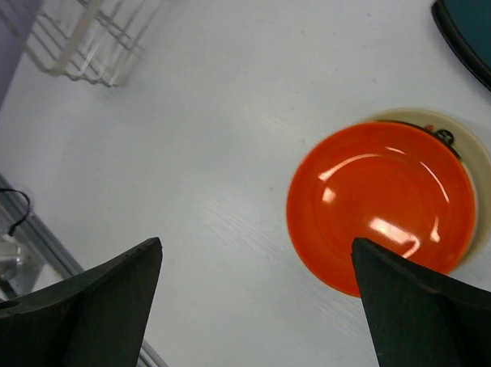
> I need to center on the orange-red plate at 377,202. Shift left or right?
[1] right
[2] left
[1] right
> How far is the cream plate at 482,174 from the end of the gripper fingers?
[1] 0.20 m
[2] 0.05 m
[3] 0.10 m
[4] 0.03 m
[1] 0.20 m
> How far past the fingertips, in the pointing direction, is the orange-red plate at 377,202?
[1] 0.47 m
[2] 0.22 m
[3] 0.99 m
[4] 0.10 m
[4] 0.10 m
